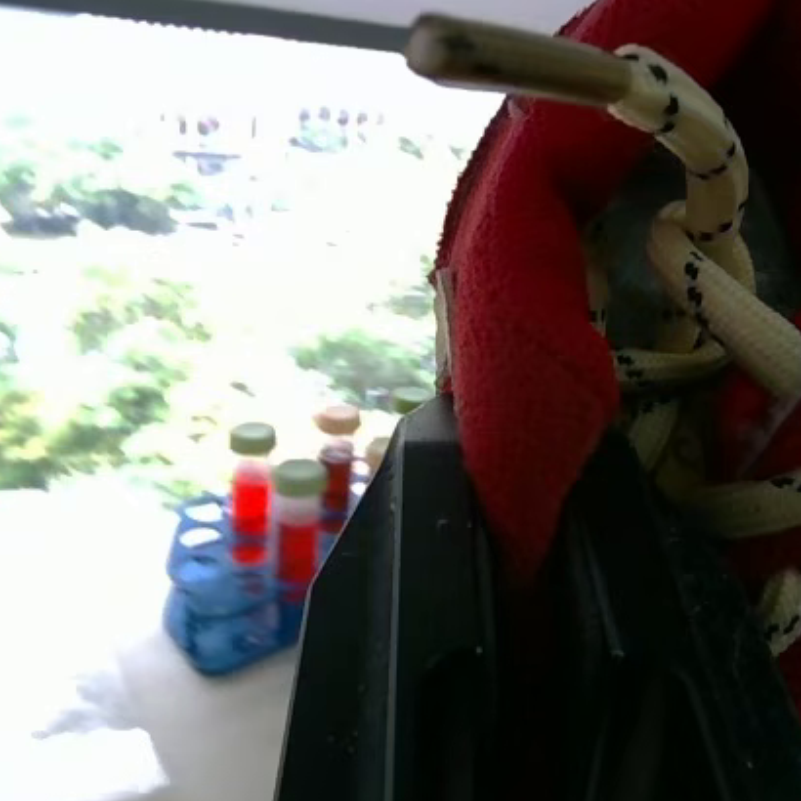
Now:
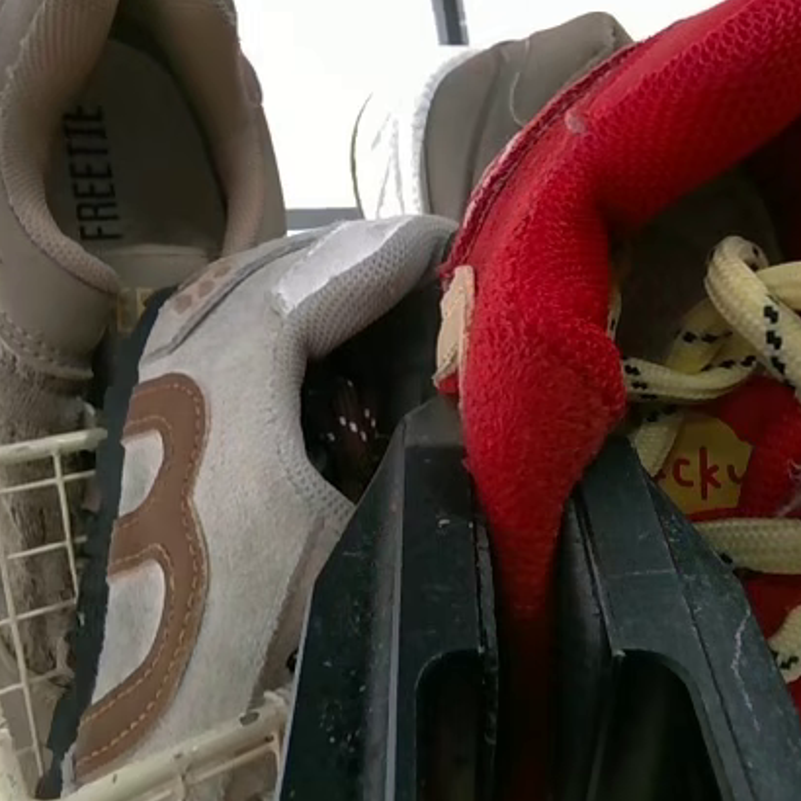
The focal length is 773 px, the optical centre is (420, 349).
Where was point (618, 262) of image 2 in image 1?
on the gripper
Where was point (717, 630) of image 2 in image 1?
on the gripper
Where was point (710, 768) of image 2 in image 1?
on the gripper
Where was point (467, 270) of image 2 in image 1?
on the gripper
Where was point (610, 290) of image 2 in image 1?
on the gripper
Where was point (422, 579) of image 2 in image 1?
on the gripper
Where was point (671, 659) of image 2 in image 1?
on the gripper
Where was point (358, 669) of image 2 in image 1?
on the gripper
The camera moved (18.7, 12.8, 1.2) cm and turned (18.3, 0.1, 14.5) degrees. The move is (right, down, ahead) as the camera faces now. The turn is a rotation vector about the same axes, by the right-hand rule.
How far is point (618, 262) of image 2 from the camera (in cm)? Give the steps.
Match in image 1: it moves with the camera, so can't triangulate
Estimated depth ~ 7.5 cm
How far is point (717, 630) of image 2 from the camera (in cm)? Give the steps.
Match in image 1: it moves with the camera, so can't triangulate
Estimated depth ~ 5.9 cm
